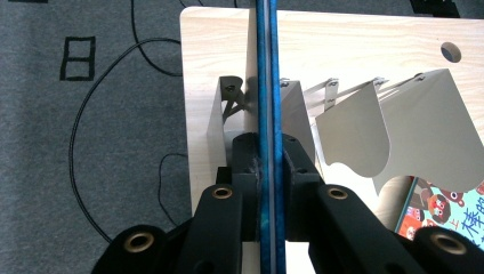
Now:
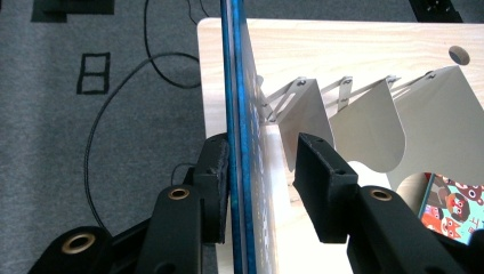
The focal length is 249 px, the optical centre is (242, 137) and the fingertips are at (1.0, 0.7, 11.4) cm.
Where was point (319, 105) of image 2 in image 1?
[301, 106]
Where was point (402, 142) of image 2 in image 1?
[386, 145]
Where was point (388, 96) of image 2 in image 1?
[375, 98]
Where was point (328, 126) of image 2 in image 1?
[308, 126]
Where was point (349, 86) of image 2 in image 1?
[335, 87]
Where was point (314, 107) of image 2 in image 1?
[296, 108]
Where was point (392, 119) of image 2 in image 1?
[377, 121]
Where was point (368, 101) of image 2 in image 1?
[354, 101]
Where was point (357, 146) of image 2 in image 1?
[342, 148]
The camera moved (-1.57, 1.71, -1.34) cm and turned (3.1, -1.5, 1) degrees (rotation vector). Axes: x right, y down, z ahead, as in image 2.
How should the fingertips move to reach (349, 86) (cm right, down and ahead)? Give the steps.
In image 1: (335, 87)
Lens distortion: small
Without the rotation = (335, 87) rotated by (-3.1, 1.5, -1) degrees = (341, 99)
Parallax in y = 99 − 86 = 13 px
Pixels from centre = 99 − 137 = -38 px
Depth = (focal length × move down − pixels from centre × move ahead) ÷ parallax = (249 × 1.71 − (-38) × (-1.34)) ÷ 13 = (425.79 − 50.92) ÷ 13 = 374.87 ÷ 13 = 28.8 cm
Right of the camera ≈ 12.6 cm
Down from the camera ≈ -6.0 cm
From the fingertips = (right, down, depth) − fingertips = (12.6, -6.0, 28.8) − (1.0, 0.7, 11.4) = (11.6, -6.7, 17.4) cm
Between the fingers? no
